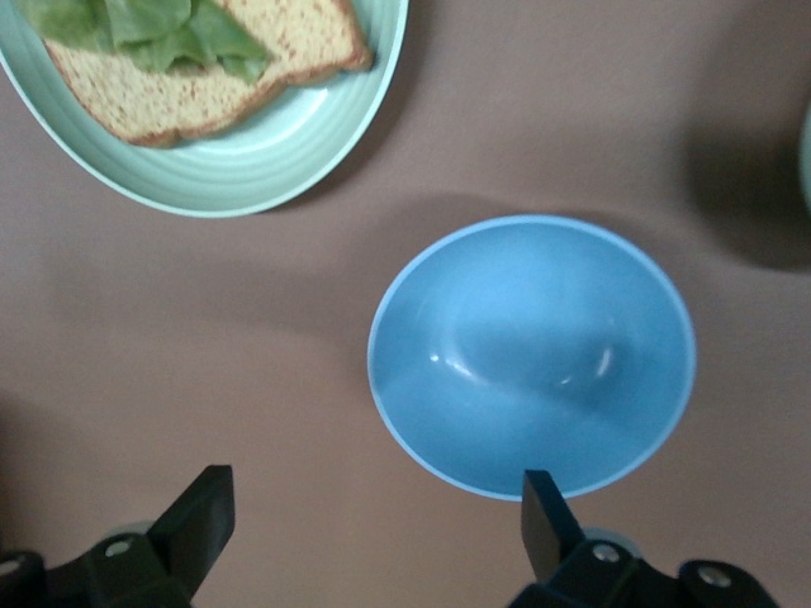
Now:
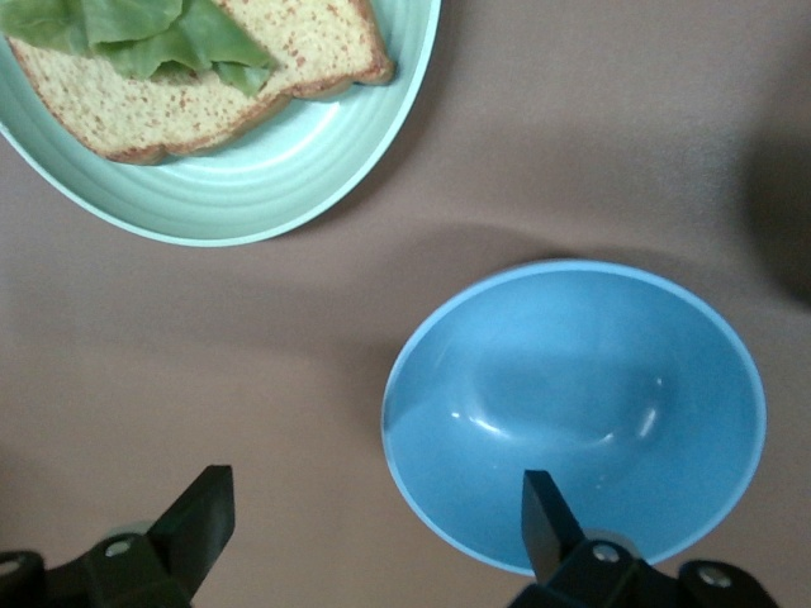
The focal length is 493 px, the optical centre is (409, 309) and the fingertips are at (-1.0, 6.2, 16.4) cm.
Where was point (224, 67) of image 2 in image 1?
[228, 60]
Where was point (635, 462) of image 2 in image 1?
[592, 400]
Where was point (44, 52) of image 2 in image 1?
[75, 52]
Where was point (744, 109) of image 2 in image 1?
[681, 84]
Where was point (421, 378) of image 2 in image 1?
[401, 326]
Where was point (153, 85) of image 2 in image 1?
[168, 77]
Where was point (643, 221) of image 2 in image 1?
[596, 186]
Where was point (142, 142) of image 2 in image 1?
[159, 127]
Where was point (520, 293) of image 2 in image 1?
[488, 246]
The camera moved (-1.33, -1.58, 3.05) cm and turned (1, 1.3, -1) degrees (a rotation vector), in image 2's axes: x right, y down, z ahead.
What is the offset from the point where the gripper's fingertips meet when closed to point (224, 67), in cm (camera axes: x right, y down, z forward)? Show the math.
In image 1: (228, 60)
Lens distortion: small
Without the rotation = (228, 60) rotated by (-1, -1.3, 1) degrees = (221, 65)
Shift in x = 221 − 224 = -3 px, too small to triangulate
Depth by eye ≈ 17.8 cm
Right of the camera = (x − centre x) × depth ÷ focal length = (224 − 409) × 17.8 ÷ 493 = -6.7 cm
Down from the camera = (y − centre y) × depth ÷ focal length = (67 − 309) × 17.8 ÷ 493 = -8.7 cm
Offset = (right, down, depth) − fingertips = (-6.7, -8.7, 17.8) − (-1.0, 6.2, 16.4) = (-5.7, -14.9, 1.4) cm
Would the fingertips close on that exact spot? no
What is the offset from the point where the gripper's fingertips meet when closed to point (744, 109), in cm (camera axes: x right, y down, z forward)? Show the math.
In image 1: (681, 84)
Lens distortion: small
Without the rotation = (681, 84) rotated by (-1, -1.3, 1) degrees = (668, 102)
Shift in x = 668 − 744 = -76 px
Pixels from centre = 668 − 409 = 259 px
Depth = (focal length × move right − pixels from centre × move ahead) ÷ shift = (493 × (-1.33) − 259 × 3.05) ÷ (-76) = (-655.69 − 789.95) ÷ (-76) = -1445.64 ÷ (-76) = 19.0 cm
Right of the camera ≈ 13.0 cm
Down from the camera ≈ -7.9 cm
Offset = (right, down, depth) − fingertips = (13.0, -7.9, 19.0) − (-1.0, 6.2, 16.4) = (14.0, -14.1, 2.6) cm
Would the fingertips close on that exact spot? no
